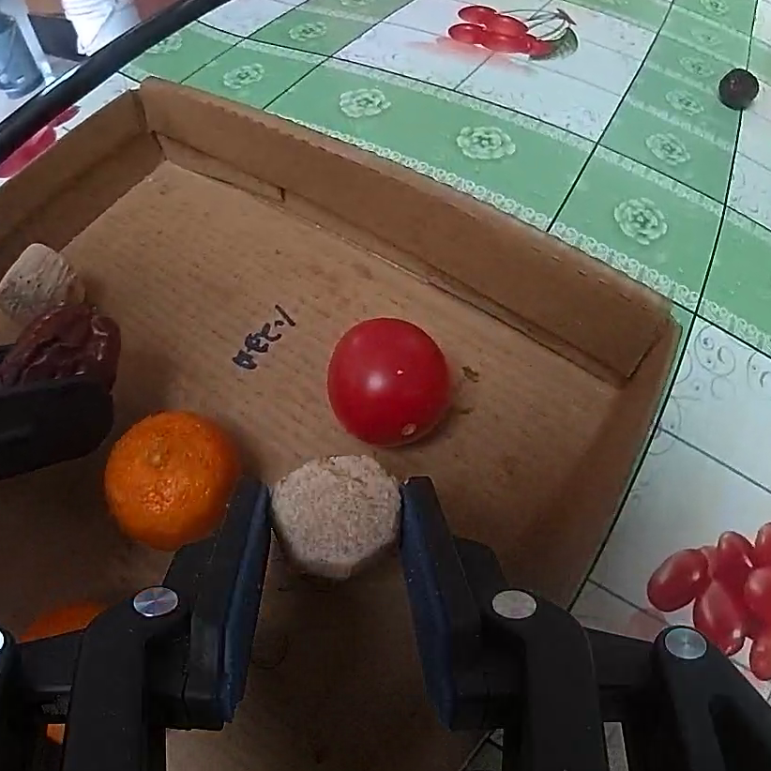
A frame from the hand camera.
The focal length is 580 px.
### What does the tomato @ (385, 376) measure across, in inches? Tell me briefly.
About 1.1 in, judging by the image.

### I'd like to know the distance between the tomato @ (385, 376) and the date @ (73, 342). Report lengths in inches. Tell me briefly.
About 2.9 in.

